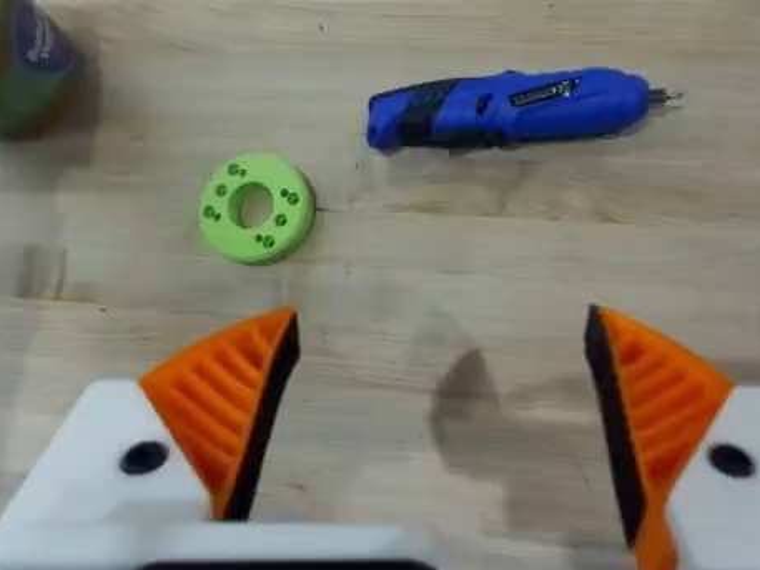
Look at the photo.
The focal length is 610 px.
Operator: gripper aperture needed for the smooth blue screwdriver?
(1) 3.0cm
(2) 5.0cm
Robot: 2
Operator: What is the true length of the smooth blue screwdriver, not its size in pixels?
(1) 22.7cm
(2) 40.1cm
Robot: 1
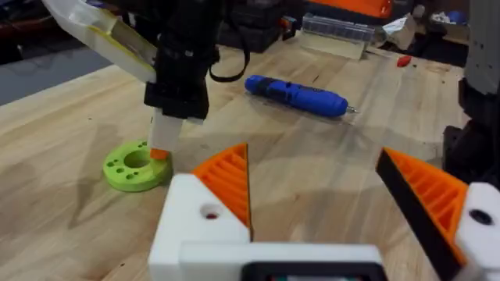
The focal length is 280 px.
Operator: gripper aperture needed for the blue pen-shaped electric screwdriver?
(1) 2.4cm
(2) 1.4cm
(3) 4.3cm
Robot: 3
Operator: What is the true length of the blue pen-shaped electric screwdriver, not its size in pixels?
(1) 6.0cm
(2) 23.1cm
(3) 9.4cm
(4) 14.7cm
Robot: 2
